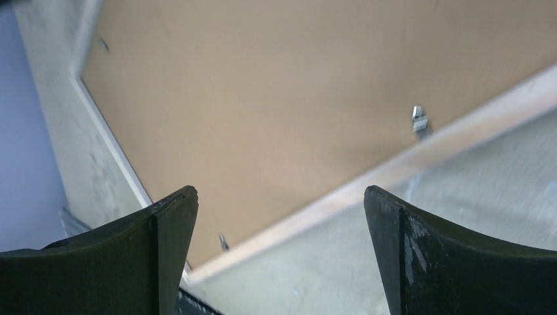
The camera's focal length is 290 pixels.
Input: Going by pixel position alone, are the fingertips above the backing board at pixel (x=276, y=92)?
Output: No.
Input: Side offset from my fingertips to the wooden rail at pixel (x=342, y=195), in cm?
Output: 4.6 cm right.
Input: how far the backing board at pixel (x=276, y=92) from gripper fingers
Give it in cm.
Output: 10.4 cm.
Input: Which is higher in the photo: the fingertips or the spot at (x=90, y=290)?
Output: The fingertips.
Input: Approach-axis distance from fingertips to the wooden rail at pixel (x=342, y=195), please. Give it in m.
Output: 0.035 m.
